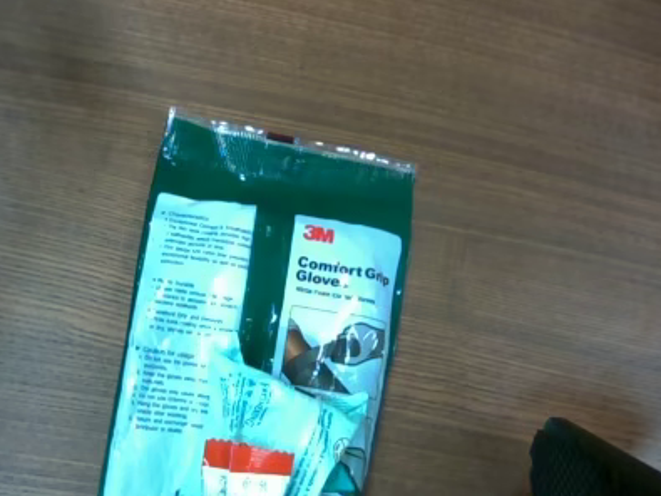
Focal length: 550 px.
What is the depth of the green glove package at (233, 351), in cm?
26.7
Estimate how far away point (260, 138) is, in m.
0.291
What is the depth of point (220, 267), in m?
0.267
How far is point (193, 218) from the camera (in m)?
0.272
